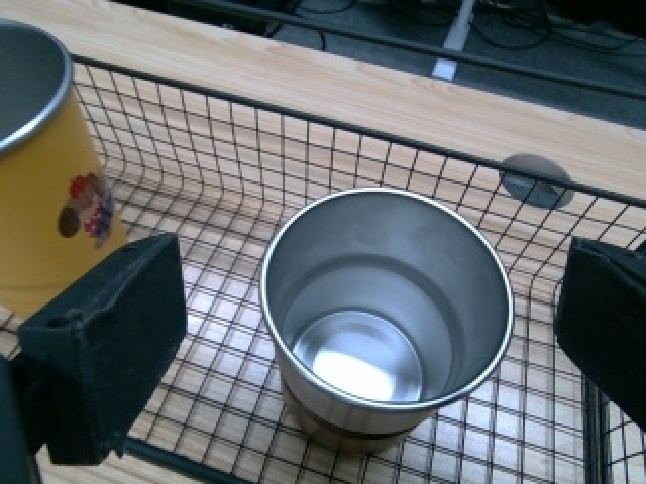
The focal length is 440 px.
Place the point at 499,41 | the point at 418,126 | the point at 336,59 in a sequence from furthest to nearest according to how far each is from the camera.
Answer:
1. the point at 499,41
2. the point at 336,59
3. the point at 418,126

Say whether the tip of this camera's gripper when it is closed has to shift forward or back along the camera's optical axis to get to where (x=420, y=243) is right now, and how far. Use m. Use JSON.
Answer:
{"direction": "forward", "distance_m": 0.047}

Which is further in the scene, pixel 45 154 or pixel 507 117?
pixel 507 117

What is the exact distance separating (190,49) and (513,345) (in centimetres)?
32.0

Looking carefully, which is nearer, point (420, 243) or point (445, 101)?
point (420, 243)

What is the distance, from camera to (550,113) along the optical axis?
32.7 cm

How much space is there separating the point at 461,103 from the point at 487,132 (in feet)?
0.112

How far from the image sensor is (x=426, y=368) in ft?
0.607

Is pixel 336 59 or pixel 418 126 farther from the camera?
pixel 336 59

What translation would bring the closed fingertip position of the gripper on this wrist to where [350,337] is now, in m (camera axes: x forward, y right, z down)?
(0.089, 0.001, 0.037)

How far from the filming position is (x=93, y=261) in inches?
7.33

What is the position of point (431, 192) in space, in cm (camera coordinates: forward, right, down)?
(27.7, 6.9, -3.1)

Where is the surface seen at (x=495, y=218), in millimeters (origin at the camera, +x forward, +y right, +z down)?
(265, 105, -14)

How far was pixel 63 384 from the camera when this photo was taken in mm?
60

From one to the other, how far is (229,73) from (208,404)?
248mm

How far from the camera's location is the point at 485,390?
203mm

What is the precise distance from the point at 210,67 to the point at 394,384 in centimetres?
27.5

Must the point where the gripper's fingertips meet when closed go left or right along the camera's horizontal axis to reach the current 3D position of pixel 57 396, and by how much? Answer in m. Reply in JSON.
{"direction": "left", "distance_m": 0.047}

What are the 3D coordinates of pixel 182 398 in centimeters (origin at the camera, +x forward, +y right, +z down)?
(19.6, -6.2, 6.9)

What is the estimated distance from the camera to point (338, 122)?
7.85 inches

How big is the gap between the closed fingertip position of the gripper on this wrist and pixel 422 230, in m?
0.050

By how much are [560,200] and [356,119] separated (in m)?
0.146

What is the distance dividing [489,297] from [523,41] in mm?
1786

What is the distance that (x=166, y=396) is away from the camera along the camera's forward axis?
0.195 metres

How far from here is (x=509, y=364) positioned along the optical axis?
21.1cm

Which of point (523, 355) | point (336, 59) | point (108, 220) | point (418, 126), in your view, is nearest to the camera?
point (108, 220)

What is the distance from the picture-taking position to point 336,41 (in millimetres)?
1528
